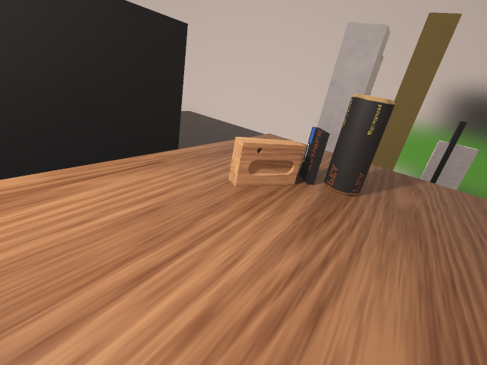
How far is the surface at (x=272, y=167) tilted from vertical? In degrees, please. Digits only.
0
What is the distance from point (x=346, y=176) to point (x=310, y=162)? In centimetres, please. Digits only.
5
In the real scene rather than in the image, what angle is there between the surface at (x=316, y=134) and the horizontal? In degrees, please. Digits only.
89
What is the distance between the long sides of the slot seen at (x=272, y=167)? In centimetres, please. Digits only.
2
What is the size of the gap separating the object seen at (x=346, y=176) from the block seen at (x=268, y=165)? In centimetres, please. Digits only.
5
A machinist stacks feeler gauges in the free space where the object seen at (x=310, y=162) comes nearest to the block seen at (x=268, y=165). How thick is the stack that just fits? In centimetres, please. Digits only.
2
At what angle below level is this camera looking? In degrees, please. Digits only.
23
